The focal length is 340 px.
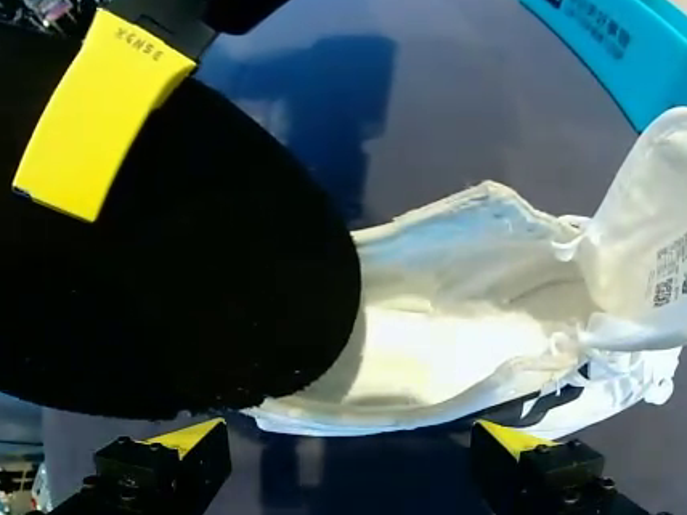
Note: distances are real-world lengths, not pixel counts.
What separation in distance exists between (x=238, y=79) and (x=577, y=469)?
1.399 ft

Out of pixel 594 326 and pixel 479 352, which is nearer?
pixel 594 326

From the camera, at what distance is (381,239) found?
4.99 inches

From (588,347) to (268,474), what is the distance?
0.593 feet

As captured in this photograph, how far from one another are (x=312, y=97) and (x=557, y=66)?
302 millimetres

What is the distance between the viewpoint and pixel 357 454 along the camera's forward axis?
0.17 m

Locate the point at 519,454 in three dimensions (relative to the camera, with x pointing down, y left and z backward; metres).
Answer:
(0.052, -0.048, -0.071)

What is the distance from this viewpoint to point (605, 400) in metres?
0.12

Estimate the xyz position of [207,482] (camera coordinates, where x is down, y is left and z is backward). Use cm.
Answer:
(6.8, 4.3, -8.2)

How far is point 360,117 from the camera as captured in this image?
28.1 cm

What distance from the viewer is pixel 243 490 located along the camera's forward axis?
16.4 cm

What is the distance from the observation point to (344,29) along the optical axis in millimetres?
368

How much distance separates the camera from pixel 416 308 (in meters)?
0.17

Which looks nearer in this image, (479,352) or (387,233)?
(387,233)

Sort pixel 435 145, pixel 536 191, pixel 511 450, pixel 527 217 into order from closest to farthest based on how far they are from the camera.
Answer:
pixel 511 450 < pixel 527 217 < pixel 536 191 < pixel 435 145

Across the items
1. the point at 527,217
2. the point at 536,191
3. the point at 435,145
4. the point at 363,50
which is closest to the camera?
the point at 527,217

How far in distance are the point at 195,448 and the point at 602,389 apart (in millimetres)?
176

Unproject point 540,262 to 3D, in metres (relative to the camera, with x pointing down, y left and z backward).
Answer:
(0.000, -0.082, -0.125)

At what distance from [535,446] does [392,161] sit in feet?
0.73

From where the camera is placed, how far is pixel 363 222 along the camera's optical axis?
23.3 centimetres

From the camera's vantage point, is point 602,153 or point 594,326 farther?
point 602,153

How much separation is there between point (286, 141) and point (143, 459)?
26.4 centimetres

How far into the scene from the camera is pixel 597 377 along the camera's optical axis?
115mm
